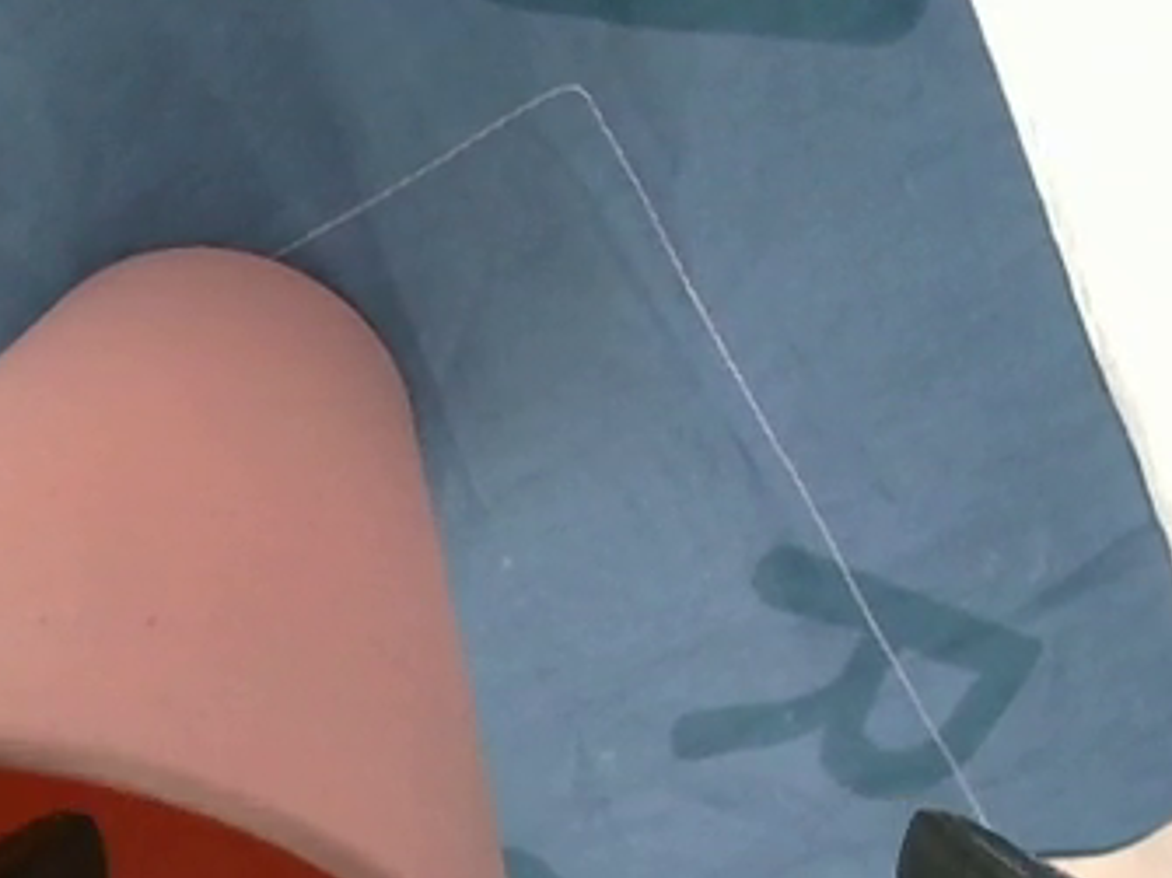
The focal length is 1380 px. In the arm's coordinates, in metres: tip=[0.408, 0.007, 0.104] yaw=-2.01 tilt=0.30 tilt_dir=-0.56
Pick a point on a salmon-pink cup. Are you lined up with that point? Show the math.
Salmon-pink cup: pixel (138, 589)
Spot straight below the gripper: (497, 830)
Error right in the picture ~ -0.029 m
Error up in the picture ~ 0.043 m
Picture right, in the arm's axes = (cos(yaw), sin(yaw)) = (cos(-2.01), sin(-2.01)) = (-0.425, -0.905)
Picture up, in the arm's axes = (-sin(yaw), cos(yaw)) = (0.905, -0.425)
Move = error right * picture right + error up * picture up = -0.029 * (-0.425, -0.905) + 0.043 * (0.905, -0.425) = (0.051, 0.008) m
New position = tip + move = (0.408, 0.007) + (0.051, 0.008) = (0.459, 0.015) m
Length of the move = sqrt(0.051**2 + 0.008**2) = 0.052 m
Lined up (within 0.02 m)? 0.052 >= 0.02, so no
